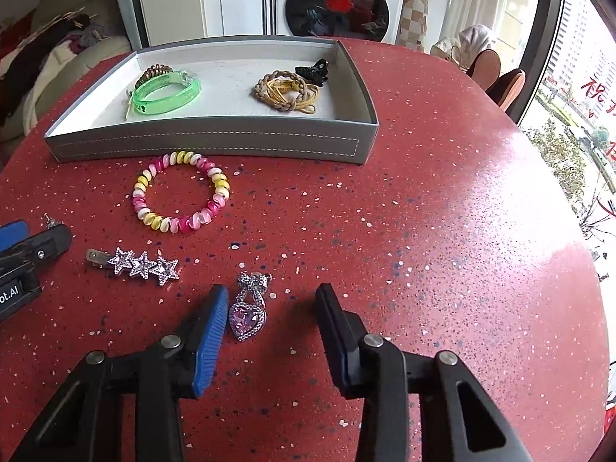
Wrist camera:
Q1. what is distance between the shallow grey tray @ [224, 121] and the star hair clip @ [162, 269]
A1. 9.9cm

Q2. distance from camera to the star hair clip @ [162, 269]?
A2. 13.1cm

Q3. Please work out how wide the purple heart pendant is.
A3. 1.8cm

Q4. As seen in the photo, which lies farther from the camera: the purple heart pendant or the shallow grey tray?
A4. The shallow grey tray

